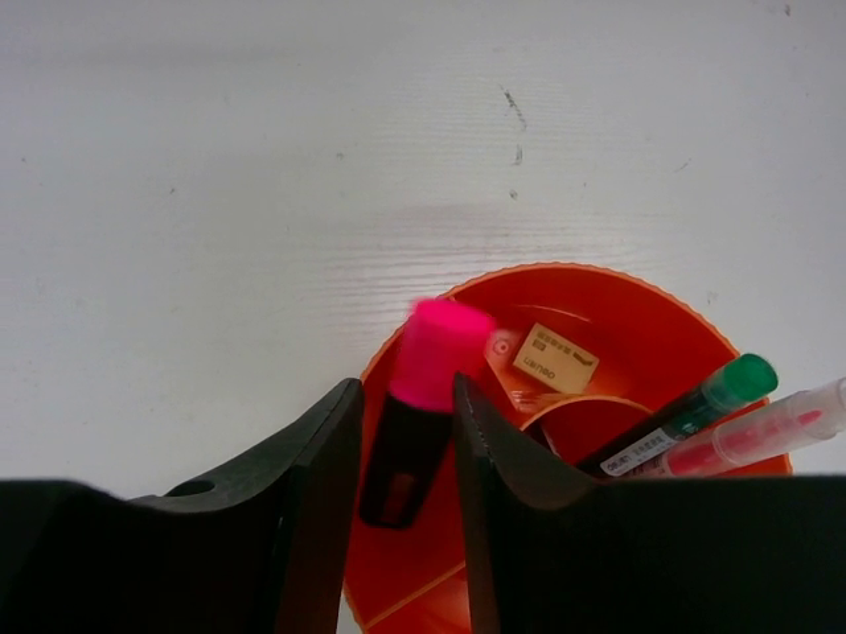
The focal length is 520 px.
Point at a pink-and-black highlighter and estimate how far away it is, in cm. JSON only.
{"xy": [447, 333], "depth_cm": 15.4}
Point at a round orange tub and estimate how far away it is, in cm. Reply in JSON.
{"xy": [656, 346], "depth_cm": 19.8}
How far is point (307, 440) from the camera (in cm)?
9.6
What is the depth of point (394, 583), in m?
0.160
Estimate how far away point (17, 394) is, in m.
0.243
